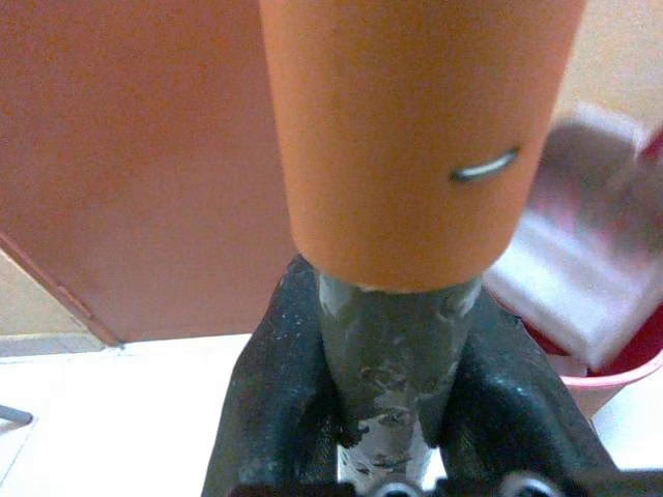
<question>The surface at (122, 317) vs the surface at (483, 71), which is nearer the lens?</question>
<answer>the surface at (483, 71)</answer>
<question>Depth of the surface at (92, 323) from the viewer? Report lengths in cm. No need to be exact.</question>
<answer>97 centimeters</answer>
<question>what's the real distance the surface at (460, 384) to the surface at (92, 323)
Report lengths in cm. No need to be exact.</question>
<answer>108 centimeters</answer>
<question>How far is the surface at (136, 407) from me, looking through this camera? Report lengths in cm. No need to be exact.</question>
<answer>90 centimeters</answer>
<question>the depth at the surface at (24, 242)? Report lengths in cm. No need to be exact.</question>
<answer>80 centimeters</answer>
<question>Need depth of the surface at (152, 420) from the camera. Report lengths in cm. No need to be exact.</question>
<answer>87 centimeters</answer>
